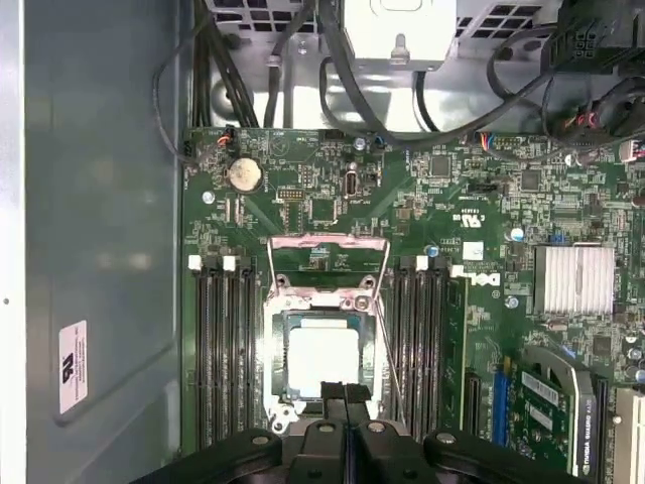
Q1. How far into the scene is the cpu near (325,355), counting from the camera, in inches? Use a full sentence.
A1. The distance from the camera to the cpu near (325,355) is 9.8 in.

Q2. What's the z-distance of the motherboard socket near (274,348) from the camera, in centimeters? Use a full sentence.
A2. The depth of the motherboard socket near (274,348) is 25.5 cm.

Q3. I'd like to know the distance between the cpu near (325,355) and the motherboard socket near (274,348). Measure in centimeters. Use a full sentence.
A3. A straight line from the cpu near (325,355) to the motherboard socket near (274,348) would be 3.3 cm long.

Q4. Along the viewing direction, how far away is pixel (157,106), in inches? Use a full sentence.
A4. The camera sees pixel (157,106) at a depth of 8.3 in.

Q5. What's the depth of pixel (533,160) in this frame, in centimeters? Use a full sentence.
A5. From the lens, pixel (533,160) is about 25.4 cm away.

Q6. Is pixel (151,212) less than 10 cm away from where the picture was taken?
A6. No

